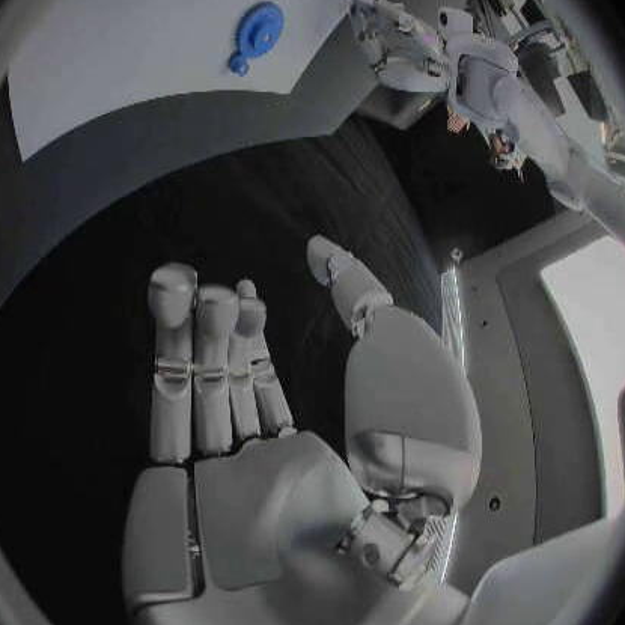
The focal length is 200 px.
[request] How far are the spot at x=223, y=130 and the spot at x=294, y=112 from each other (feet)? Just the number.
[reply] 0.6
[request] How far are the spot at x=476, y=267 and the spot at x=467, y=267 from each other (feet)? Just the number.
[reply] 0.5
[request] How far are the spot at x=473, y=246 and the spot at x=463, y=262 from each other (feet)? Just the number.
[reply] 0.9
